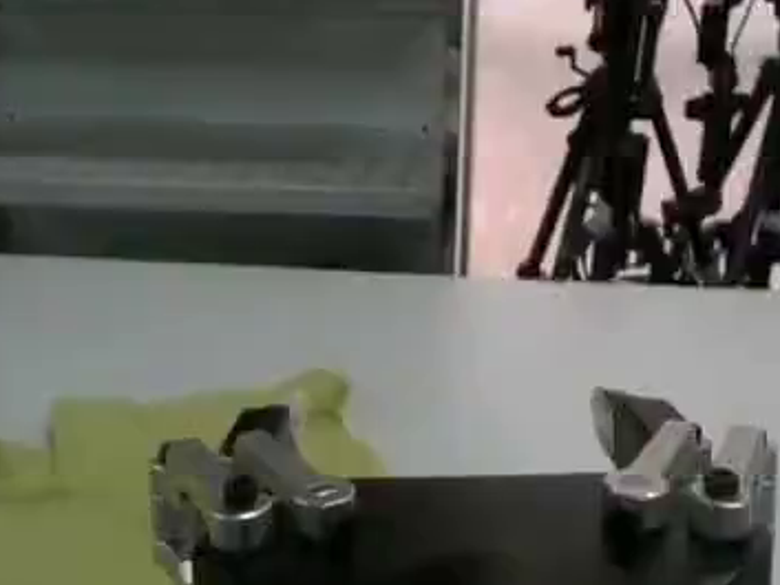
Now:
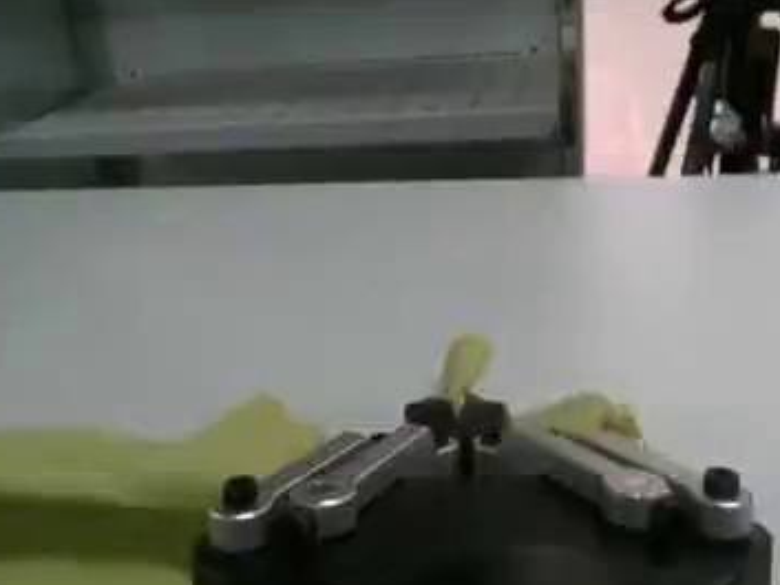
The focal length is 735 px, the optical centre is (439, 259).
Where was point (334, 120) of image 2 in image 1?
[219, 186]
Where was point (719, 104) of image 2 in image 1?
[594, 195]
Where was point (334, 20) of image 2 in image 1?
[228, 83]
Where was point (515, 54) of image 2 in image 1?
[406, 131]
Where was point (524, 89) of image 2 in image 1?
[411, 169]
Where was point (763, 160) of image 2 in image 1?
[632, 253]
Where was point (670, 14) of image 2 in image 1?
[553, 108]
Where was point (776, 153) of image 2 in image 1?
[644, 247]
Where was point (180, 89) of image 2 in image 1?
[58, 138]
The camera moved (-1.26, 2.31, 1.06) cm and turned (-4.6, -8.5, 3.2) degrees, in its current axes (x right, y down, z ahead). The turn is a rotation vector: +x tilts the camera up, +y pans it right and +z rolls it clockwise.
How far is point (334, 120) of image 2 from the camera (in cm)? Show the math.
In image 1: (219, 186)
Lens distortion: small
Corrected for the turn = (219, 186) rotated by (4.6, 8.5, -3.2) degrees = (327, 138)
Parallax in y = 138 − 120 = 18 px
Pixels from centre = 138 − 259 = -121 px
Depth = (focal length × move down − pixels from centre × move ahead) ÷ parallax = (735 × 2.31 − (-121) × 1.06) ÷ 18 = (1697.85 − (-128.26)) ÷ 18 = 1826.11 ÷ 18 = 101.5 cm
